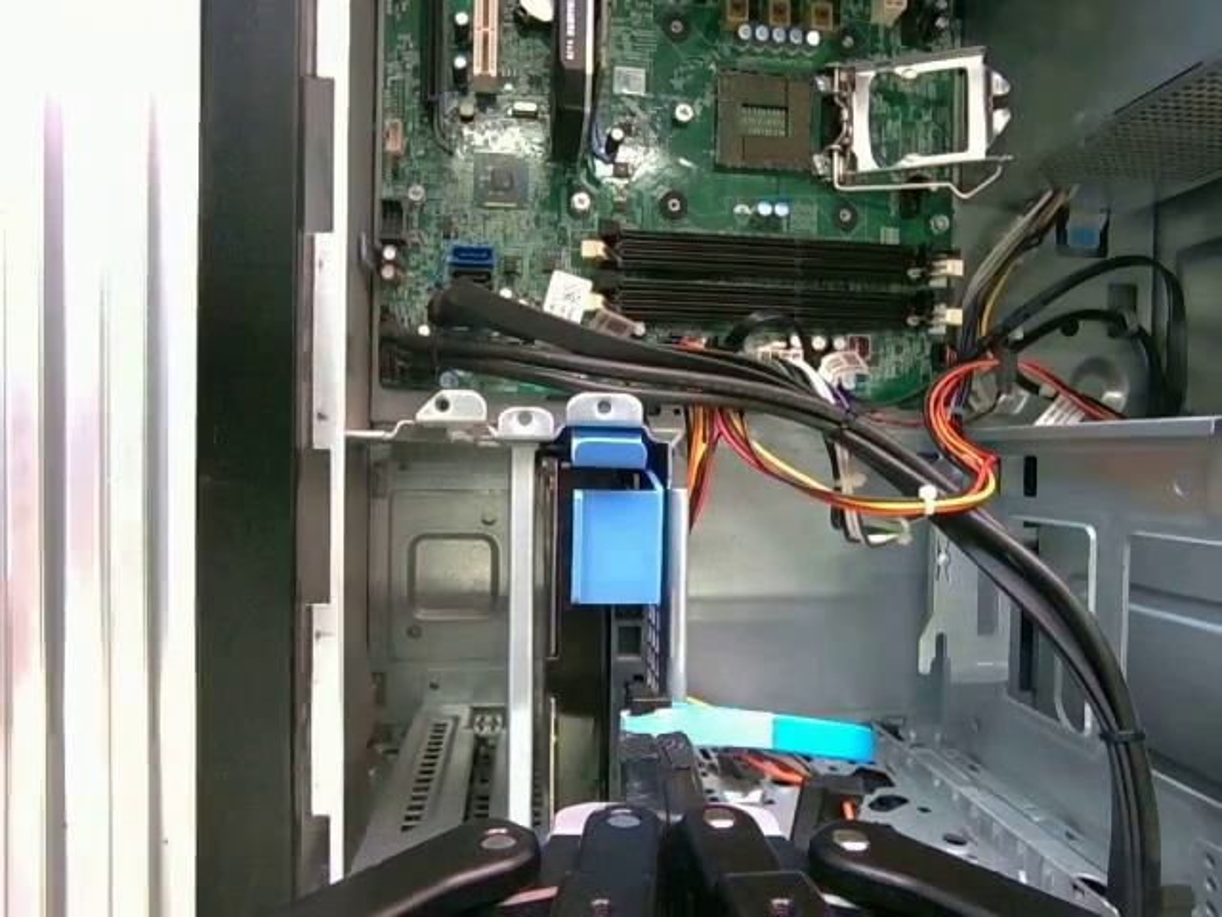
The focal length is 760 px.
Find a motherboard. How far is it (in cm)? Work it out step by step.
Position in the image: (604, 161)
Edges: (378, 188), (951, 200)
Span in the image = √((951 - 378)² + (200 - 188)²) = 573 px
Physical span ≈ 24.4 cm
Depth = focal length · physical span / span in the image = 760 · 24.4 / 573 = 32.4 cm
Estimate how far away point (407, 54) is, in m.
0.302
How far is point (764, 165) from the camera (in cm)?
31.9
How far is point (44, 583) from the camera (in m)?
0.306
